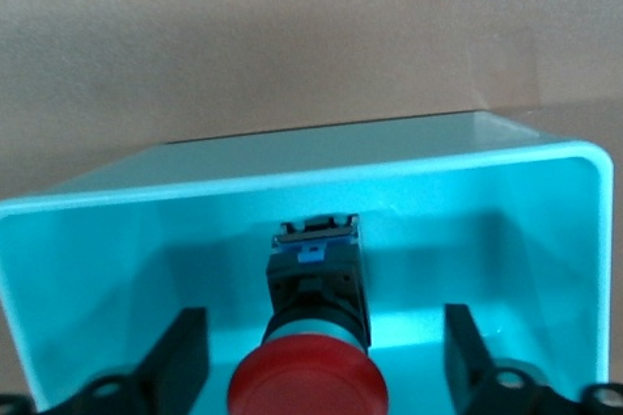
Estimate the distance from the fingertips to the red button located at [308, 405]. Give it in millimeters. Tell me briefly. Estimated at 51 millimetres.
